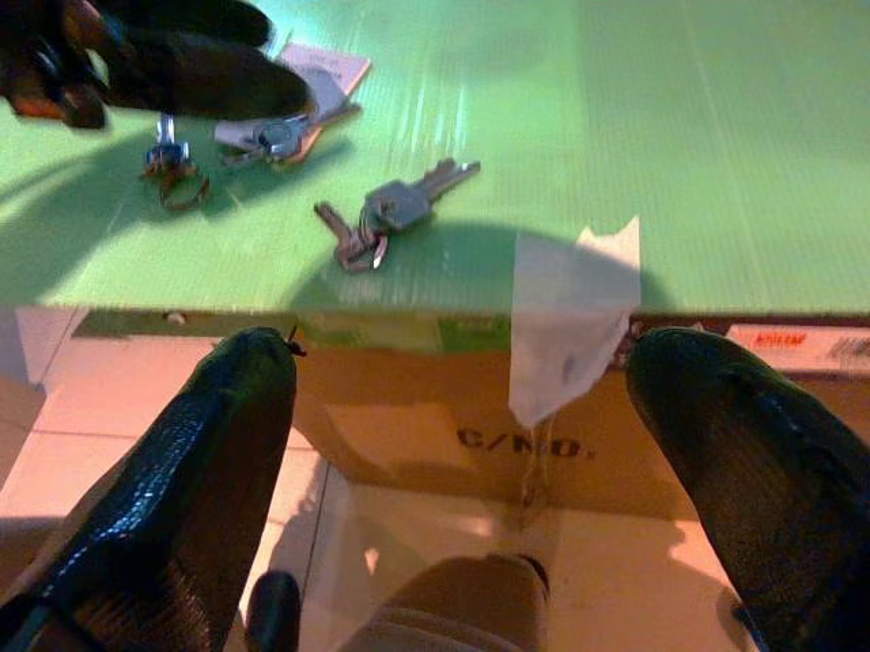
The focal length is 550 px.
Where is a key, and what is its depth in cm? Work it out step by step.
Position in the image: (397, 204)
Edge pixels: (363, 222), (479, 164)
Size in pixels = √((479 - 363)² + (222 - 164)²) = 130 px
True size ≈ 5.4 cm
Distance = focal length × true size / size in pixels = 550 × 5.4 / 130 = 22.8 cm
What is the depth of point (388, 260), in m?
0.206
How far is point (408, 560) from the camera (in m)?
0.700
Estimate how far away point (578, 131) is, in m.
0.227
